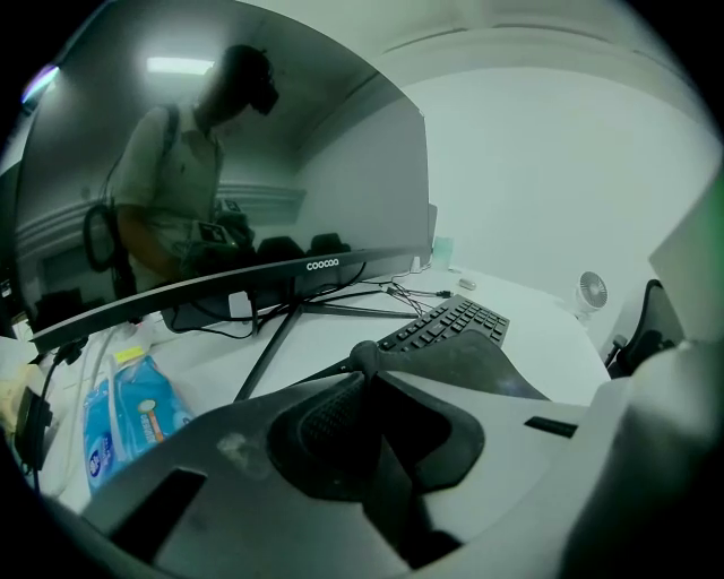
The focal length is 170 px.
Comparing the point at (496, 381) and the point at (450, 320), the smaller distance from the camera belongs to the point at (496, 381).
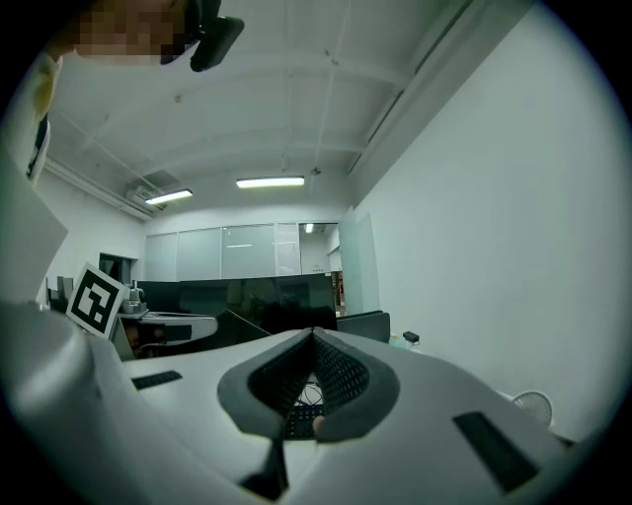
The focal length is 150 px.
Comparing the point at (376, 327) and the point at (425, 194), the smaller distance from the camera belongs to the point at (376, 327).
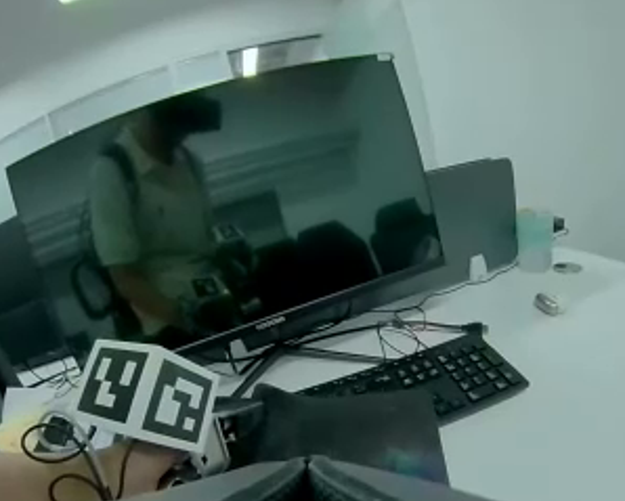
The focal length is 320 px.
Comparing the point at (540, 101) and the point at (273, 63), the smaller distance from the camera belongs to the point at (540, 101).
